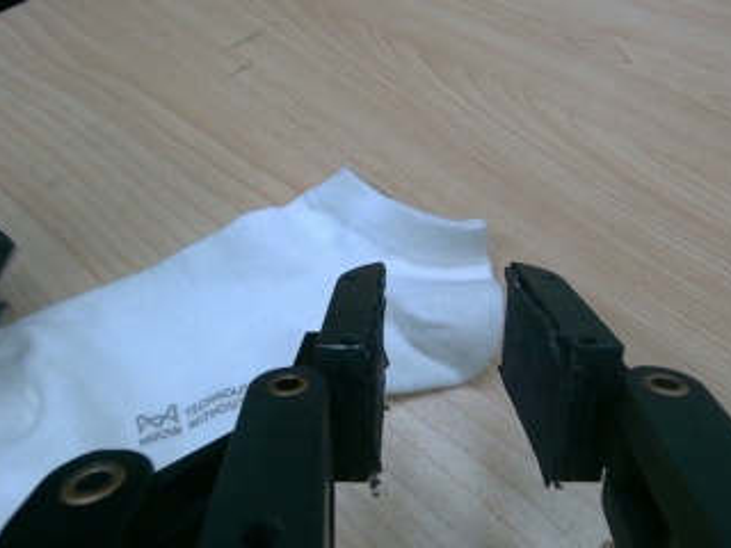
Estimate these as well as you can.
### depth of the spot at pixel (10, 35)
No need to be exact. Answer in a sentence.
The z-distance from the camera to the spot at pixel (10, 35) is 300 mm.

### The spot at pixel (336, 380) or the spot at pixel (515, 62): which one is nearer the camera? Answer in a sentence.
Between the spot at pixel (336, 380) and the spot at pixel (515, 62), the one that comes first in depth is the spot at pixel (336, 380).

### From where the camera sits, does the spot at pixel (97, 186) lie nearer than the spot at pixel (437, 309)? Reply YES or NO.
NO

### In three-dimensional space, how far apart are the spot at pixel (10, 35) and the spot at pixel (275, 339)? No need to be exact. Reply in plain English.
Straight-line distance, the spot at pixel (10, 35) to the spot at pixel (275, 339): 273 mm.

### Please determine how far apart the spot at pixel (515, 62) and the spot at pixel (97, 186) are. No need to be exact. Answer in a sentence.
The spot at pixel (97, 186) lies at a distance from the spot at pixel (515, 62) of about 195 mm.

